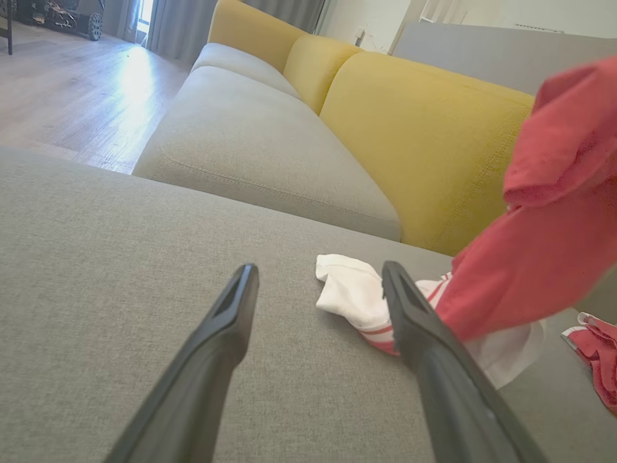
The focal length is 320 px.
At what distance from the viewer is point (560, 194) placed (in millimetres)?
173

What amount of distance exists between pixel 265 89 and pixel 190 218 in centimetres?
114.5

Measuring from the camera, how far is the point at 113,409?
0.16 m

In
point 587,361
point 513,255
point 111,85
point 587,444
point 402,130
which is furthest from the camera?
point 111,85

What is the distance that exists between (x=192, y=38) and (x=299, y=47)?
1478 millimetres

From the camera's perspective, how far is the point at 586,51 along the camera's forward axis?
76.6 centimetres

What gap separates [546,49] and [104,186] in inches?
45.54

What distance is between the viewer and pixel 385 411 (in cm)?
21.8

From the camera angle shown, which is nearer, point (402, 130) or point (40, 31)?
point (402, 130)

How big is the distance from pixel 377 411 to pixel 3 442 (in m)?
0.21

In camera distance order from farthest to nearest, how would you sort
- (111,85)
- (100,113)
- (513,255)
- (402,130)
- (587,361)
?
1. (111,85)
2. (100,113)
3. (402,130)
4. (587,361)
5. (513,255)

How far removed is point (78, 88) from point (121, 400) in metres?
1.93

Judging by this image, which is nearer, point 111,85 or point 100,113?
point 100,113

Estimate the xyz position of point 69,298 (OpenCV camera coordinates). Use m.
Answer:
(-0.157, 0.044, 0.204)

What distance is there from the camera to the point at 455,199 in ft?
2.21

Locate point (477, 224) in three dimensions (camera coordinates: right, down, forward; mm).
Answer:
(372, -16, 677)

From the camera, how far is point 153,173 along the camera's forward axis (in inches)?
21.58

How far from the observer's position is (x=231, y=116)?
30.73 inches

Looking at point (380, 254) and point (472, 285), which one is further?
point (380, 254)

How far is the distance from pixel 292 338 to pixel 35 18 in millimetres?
3237

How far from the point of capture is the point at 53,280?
211 millimetres

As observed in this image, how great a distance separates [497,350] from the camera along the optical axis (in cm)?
24.7

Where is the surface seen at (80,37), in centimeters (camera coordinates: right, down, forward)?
(-178.0, -151.8, 246.9)
